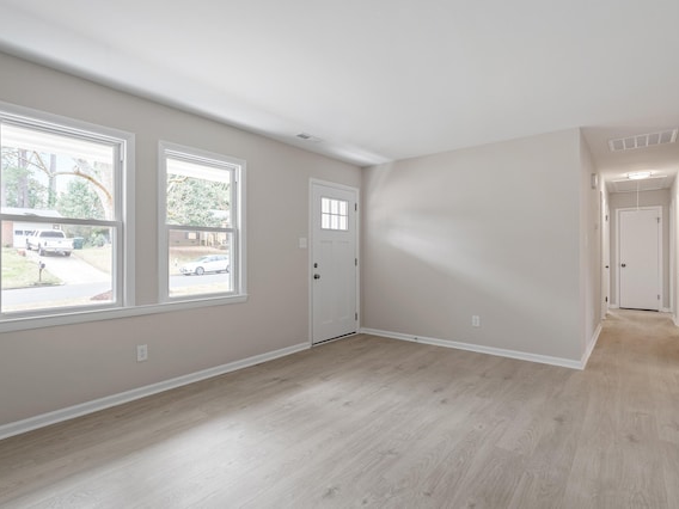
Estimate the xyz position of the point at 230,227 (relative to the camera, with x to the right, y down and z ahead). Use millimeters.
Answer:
(-1132, -278, 3917)

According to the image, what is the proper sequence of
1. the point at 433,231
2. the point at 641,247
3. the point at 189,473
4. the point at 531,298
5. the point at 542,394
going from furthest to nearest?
the point at 641,247, the point at 433,231, the point at 531,298, the point at 542,394, the point at 189,473

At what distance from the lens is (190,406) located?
296cm

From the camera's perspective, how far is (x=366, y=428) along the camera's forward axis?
2618mm

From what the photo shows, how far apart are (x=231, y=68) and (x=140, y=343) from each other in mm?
2292

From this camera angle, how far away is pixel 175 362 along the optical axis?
11.1 ft

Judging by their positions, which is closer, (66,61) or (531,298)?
(66,61)

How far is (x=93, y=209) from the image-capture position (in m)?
2.94

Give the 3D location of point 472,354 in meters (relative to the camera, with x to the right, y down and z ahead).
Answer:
(1.57, 1.18, 4.45)

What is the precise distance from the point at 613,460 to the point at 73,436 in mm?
3343

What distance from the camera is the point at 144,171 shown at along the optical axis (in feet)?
10.4

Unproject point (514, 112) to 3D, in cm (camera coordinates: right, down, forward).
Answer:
(163, -132, 351)

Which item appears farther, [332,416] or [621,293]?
[621,293]

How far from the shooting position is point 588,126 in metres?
3.80

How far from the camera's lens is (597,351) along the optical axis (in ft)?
14.9

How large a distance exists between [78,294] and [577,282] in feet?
15.0

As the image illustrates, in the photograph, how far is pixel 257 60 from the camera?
2586 mm

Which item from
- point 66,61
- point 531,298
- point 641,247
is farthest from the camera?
point 641,247

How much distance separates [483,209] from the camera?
4.56m

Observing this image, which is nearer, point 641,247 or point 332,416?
point 332,416

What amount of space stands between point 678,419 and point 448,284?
2.50 meters

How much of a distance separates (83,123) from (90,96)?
232mm

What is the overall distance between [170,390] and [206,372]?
379 mm
